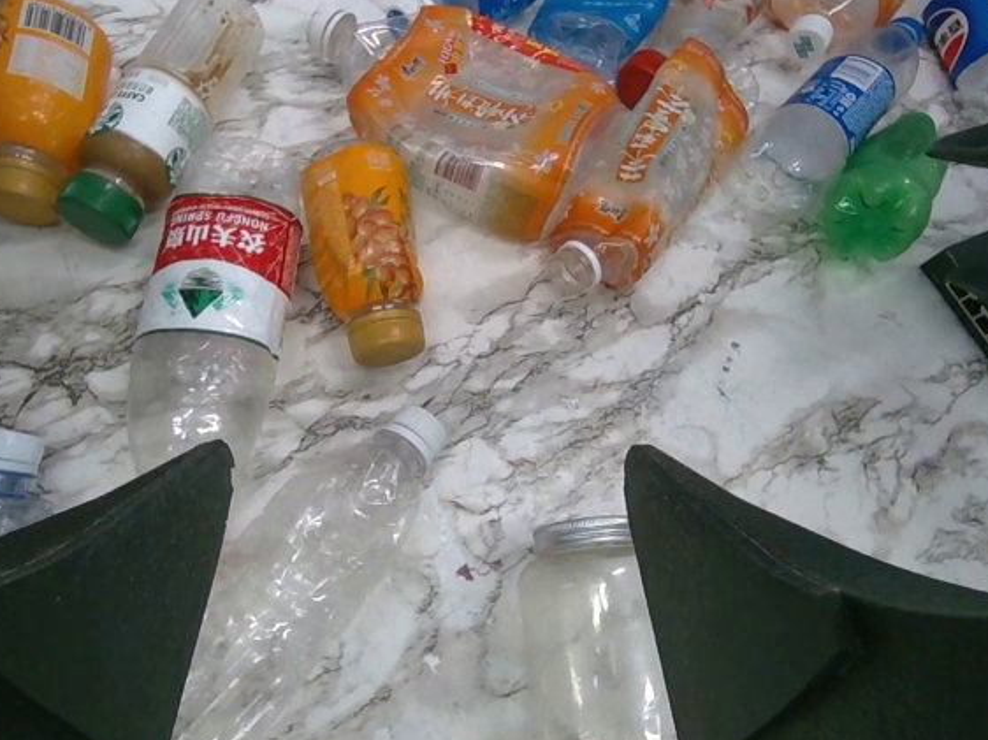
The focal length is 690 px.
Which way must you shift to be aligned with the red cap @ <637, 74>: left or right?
Right.
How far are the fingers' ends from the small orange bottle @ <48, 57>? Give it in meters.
0.356 meters.
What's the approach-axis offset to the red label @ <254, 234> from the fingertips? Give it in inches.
7.8 inches.
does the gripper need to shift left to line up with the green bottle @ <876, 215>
No.
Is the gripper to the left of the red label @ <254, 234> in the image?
No.
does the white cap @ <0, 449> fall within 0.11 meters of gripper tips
No.
